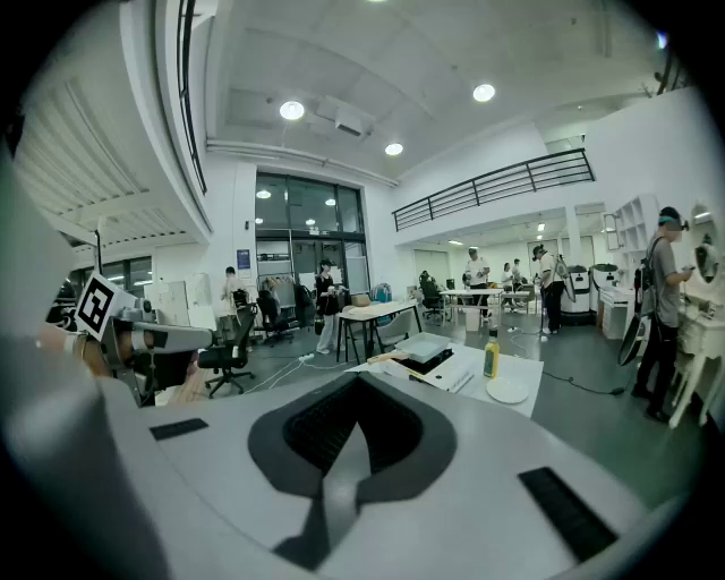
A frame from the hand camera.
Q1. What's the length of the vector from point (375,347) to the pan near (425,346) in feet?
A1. 6.9 feet.

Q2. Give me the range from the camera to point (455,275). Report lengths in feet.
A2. 26.6 feet.

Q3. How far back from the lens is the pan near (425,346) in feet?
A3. 2.4 feet.

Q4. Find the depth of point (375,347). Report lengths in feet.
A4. 8.9 feet.

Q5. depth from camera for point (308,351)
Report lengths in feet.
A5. 9.6 feet.

